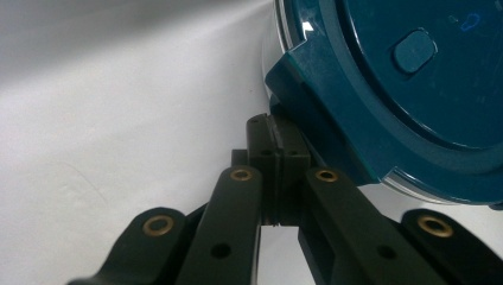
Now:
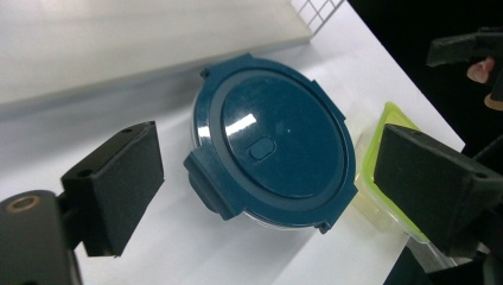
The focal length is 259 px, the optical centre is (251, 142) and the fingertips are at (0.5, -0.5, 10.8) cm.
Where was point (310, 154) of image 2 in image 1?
[490, 69]
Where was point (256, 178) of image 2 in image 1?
[408, 111]
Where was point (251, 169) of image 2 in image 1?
[397, 92]
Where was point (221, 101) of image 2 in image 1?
out of view
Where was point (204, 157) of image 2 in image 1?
[313, 64]
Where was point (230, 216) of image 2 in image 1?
[367, 181]
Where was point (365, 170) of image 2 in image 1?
out of view
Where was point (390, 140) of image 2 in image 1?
out of view
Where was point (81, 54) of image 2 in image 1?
out of view
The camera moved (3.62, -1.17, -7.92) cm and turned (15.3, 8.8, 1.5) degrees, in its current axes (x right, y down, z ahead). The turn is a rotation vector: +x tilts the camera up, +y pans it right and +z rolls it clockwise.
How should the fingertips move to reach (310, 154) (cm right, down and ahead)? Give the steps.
Same point in image 1: (490, 69)
Lens distortion: small
With the camera's turn undone = (490, 69) rotated by (-15.3, -8.8, -1.5) degrees = (417, 139)
Parallax in x = 417 - 310 = 107 px
Pixels from centre = 417 - 251 = 166 px
Depth = (focal length * move right - pixels from centre * move ahead) / parallax = (259 * 3.62 - 166 * (-7.92)) / 107 = (937.58 - (-1314.72)) / 107 = 2252.3 / 107 = 21.0 cm
Right of the camera = (x - centre x) * depth / focal length = (310 - 251) * 21.0 / 259 = 4.8 cm
Down from the camera = (y - centre y) * depth / focal length = (154 - 142) * 21.0 / 259 = 1.0 cm
From the fingertips = (right, down, depth) - fingertips = (4.8, 1.0, 21.0) - (0.5, -0.5, 10.8) = (4.3, 1.5, 10.2) cm
Is that point where the fingertips would close? no
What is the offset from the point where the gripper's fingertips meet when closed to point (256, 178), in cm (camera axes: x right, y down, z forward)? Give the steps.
Same point in image 1: (408, 111)
Lens distortion: small
With the camera's turn undone = (408, 111) rotated by (-15.3, -8.8, -1.5) degrees = (358, 177)
Parallax in x = 358 - 256 = 102 px
Pixels from centre = 358 - 251 = 107 px
Depth = (focal length * move right - pixels from centre * move ahead) / parallax = (259 * 3.62 - 107 * (-7.92)) / 102 = (937.58 - (-847.44)) / 102 = 1785.02 / 102 = 17.5 cm
Right of the camera = (x - centre x) * depth / focal length = (256 - 251) * 17.5 / 259 = 0.3 cm
Down from the camera = (y - centre y) * depth / focal length = (178 - 142) * 17.5 / 259 = 2.4 cm
From the fingertips = (right, down, depth) - fingertips = (0.3, 2.4, 17.5) - (0.5, -0.5, 10.8) = (-0.2, 2.9, 6.7) cm
Is that point where the fingertips would close? no
